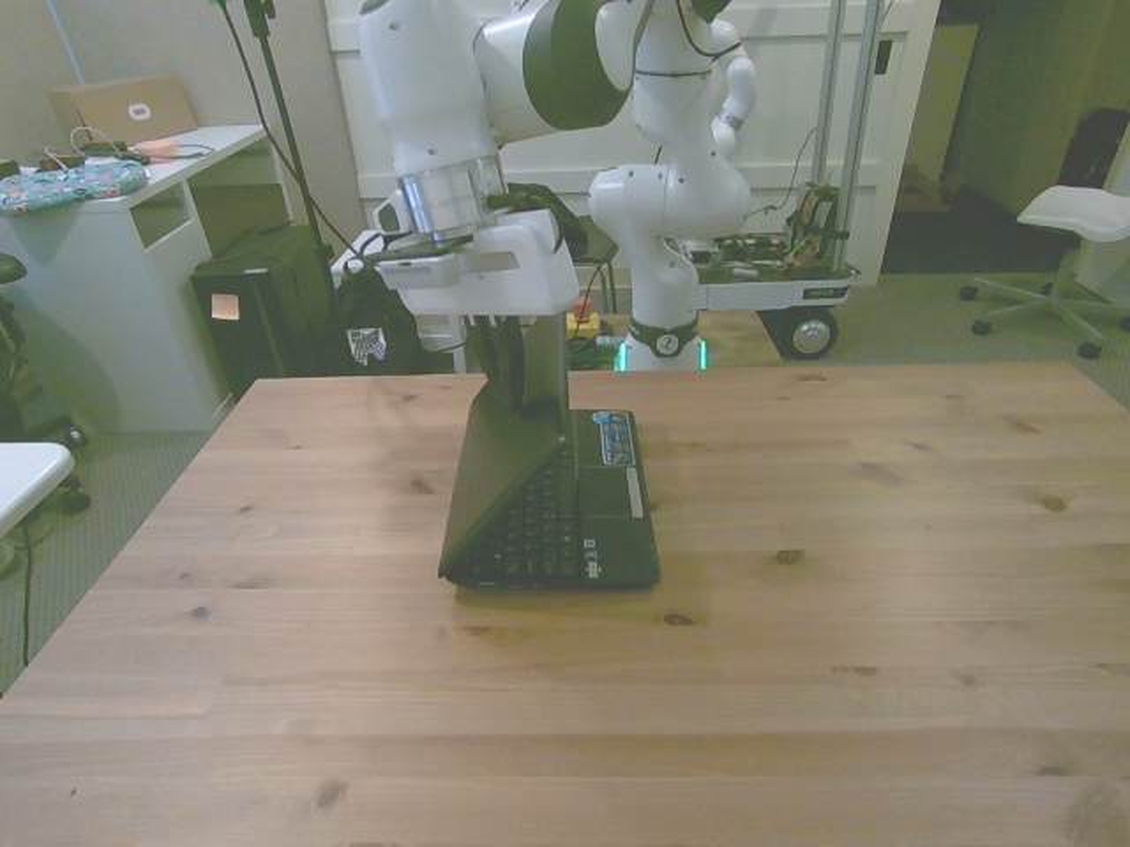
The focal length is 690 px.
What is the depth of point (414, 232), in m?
0.568
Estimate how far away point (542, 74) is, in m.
0.521
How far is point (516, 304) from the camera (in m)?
0.561
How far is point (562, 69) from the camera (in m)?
0.512
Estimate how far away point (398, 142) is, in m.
0.530
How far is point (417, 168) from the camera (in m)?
0.528
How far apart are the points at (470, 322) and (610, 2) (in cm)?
27.7
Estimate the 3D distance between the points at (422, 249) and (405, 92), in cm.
13.3
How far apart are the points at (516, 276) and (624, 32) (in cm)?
20.4
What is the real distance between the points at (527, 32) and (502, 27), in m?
0.033
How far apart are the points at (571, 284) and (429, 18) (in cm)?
21.4
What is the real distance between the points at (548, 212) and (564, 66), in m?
0.108
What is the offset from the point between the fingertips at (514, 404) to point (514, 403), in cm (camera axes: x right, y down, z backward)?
0.1, -0.1, 1.3
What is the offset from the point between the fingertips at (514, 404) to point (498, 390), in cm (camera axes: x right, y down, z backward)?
-1.4, -1.3, 1.2
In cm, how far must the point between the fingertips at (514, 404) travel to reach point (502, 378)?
3.5
